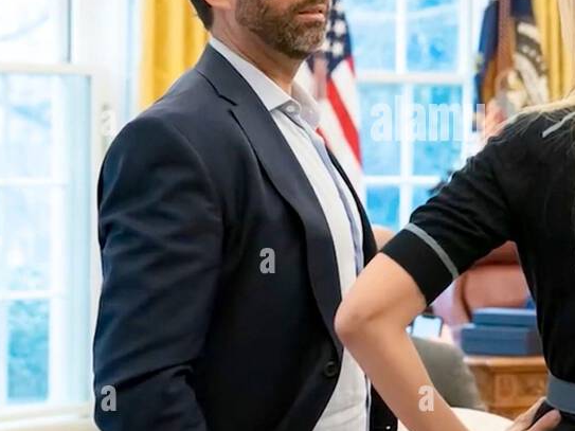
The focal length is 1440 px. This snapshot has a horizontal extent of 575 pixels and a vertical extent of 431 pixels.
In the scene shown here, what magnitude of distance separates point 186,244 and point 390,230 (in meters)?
3.89

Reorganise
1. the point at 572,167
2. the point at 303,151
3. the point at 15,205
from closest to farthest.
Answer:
the point at 572,167 < the point at 303,151 < the point at 15,205

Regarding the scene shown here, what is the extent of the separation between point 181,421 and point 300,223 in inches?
11.6

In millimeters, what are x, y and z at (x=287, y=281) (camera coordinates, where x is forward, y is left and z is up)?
(1799, 0, -81)

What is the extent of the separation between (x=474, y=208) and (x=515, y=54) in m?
4.79

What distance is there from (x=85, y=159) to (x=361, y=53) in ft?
4.50

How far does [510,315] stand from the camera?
185 inches

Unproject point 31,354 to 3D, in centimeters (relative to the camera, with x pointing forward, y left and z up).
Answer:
(620, 107, -58)

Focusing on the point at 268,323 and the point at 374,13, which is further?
the point at 374,13

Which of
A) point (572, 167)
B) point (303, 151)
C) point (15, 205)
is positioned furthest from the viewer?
point (15, 205)

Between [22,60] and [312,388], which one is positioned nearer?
[312,388]

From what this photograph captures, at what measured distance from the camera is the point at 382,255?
1617mm

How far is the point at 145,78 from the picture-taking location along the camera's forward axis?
601cm

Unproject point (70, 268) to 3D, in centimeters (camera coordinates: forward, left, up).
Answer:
(622, 91, -22)

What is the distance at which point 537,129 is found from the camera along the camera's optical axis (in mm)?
1580

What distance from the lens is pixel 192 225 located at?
172cm

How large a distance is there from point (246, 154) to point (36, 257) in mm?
4478

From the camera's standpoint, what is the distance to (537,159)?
157cm

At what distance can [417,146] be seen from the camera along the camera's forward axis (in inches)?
263

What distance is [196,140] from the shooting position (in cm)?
178

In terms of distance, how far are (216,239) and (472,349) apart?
3.06m

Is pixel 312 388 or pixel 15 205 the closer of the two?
pixel 312 388

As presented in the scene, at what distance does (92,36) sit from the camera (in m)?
6.22
